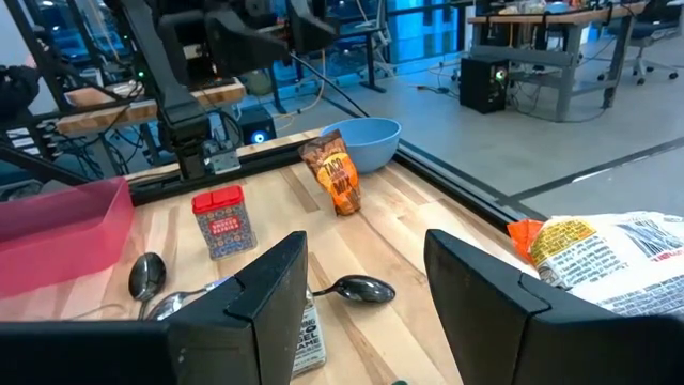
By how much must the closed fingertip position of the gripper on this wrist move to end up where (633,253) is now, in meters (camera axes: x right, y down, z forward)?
(0.126, 0.012, 0.051)

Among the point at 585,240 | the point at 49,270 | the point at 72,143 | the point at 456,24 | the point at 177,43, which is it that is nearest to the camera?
the point at 585,240

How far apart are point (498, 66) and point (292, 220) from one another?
10.771 ft

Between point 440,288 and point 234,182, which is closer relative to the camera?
point 440,288

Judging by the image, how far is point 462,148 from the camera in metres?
2.819

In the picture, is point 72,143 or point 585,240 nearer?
point 585,240

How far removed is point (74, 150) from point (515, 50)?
3327 mm

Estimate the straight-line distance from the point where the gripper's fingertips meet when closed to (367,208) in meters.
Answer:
0.436

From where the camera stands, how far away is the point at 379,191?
1.904 feet

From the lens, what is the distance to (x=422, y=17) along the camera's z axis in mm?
4908

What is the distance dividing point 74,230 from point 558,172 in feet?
8.359

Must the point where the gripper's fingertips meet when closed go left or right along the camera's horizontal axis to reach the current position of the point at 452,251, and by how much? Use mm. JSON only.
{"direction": "right", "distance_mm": 19}

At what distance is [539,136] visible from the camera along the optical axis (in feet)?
9.293

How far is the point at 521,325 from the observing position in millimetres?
64

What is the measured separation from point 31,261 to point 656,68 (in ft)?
17.473

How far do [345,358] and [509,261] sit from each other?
22.0cm

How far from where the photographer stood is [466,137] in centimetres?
300.7

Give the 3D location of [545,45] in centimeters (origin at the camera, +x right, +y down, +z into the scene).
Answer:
(169.2, -118.5, 283.8)

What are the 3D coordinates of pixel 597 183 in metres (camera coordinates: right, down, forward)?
(1.576, -0.036, 2.105)

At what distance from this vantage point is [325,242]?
0.478 meters

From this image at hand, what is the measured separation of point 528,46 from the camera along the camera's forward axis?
3.033m

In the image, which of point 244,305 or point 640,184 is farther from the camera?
point 640,184

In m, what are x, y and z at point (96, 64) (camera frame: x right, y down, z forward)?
(-1.554, -0.794, 2.196)

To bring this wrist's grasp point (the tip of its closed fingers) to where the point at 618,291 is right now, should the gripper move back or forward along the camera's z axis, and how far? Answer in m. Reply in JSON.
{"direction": "forward", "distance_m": 0.043}

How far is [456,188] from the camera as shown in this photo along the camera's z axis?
52.8cm

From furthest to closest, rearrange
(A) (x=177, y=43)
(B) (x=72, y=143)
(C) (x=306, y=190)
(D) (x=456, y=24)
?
(D) (x=456, y=24), (B) (x=72, y=143), (C) (x=306, y=190), (A) (x=177, y=43)

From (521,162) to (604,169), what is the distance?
49.4cm
